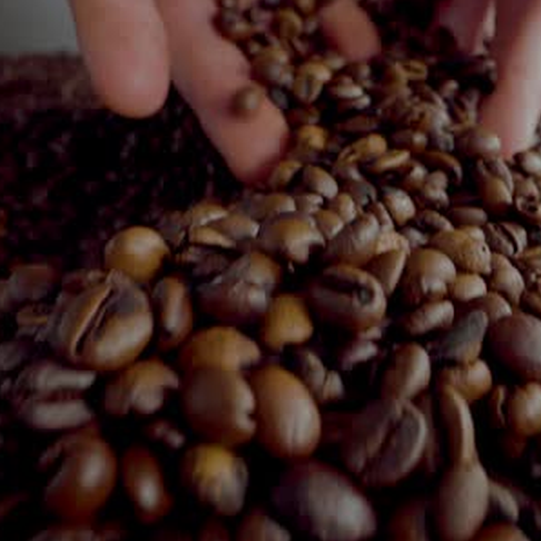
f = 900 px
Depth to the dark roasted coffee bean at x=324, y=505, please. Measure in cm.
Answer: 9.0 centimeters
The spot at x=218, y=407 — depth? Measure in cm.
Answer: 9.5 centimeters
So how far away from us is the spot at x=429, y=385 in this picture? Measure in cm.
Answer: 10.5 centimeters
What's the z-distance of the spot at x=411, y=432 from the camera? Measure in cm.
Answer: 9.5 centimeters
How far is the spot at x=516, y=413 from me, looking through this camera? Measure in cm.
Answer: 10.4 centimeters
Report the point-to-point distance between the dark roasted coffee bean at x=324, y=505 and the spot at x=218, y=407. Measure in cm.
Answer: 1.5 centimeters
